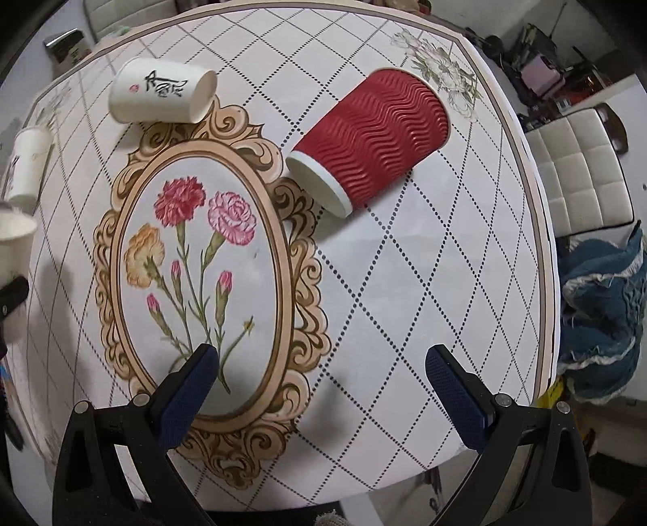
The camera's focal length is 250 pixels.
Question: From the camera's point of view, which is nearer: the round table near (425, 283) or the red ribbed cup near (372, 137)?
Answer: The red ribbed cup.

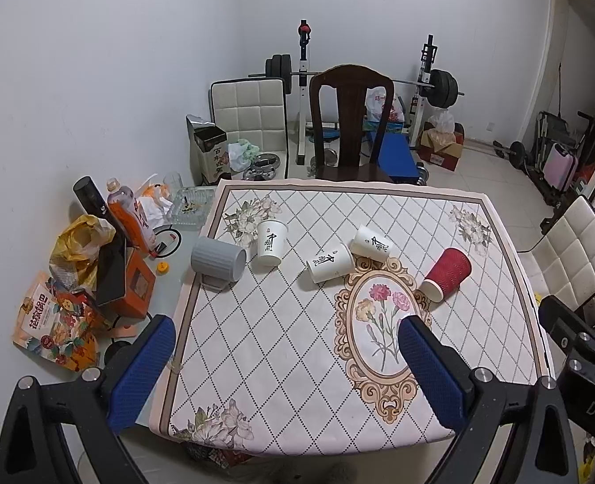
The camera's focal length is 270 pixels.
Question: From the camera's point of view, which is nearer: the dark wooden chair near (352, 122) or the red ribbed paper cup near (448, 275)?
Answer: The red ribbed paper cup.

